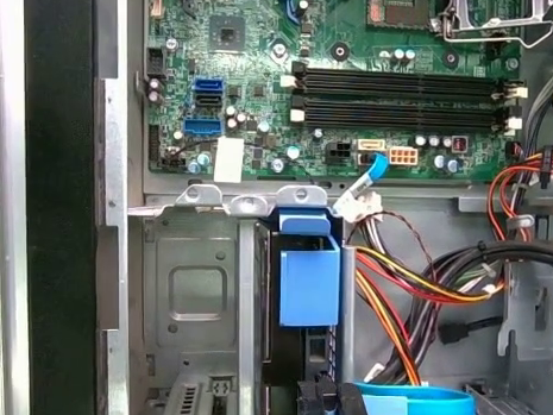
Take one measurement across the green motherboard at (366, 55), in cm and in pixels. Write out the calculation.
Physical span ≈ 24.0 cm
Endpoints: (146, 55), (519, 55)
Apparent span = 519 − 146 = 373 px
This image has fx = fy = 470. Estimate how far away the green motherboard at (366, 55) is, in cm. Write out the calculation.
Distance = focal length × physical span ÷ apparent span = 470 × 24.0 ÷ 373 = 30.2 cm
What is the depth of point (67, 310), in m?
0.136
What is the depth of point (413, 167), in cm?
30.7
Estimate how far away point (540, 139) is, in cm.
33.0
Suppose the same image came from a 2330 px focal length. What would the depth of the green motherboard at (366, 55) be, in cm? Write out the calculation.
Distance = focal length × physical span ÷ apparent span = 2330 × 24.0 ÷ 373 = 149.9 cm
